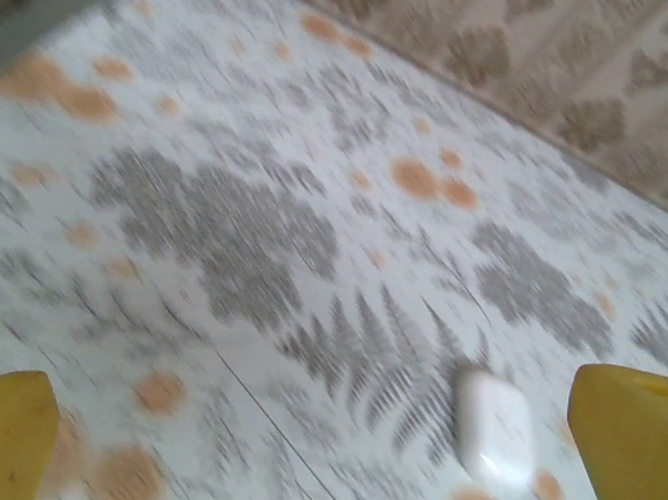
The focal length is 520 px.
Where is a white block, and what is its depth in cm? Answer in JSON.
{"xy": [493, 425], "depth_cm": 27.6}
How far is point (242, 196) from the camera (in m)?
0.331
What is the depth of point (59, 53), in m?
0.345
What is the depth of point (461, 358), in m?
0.321
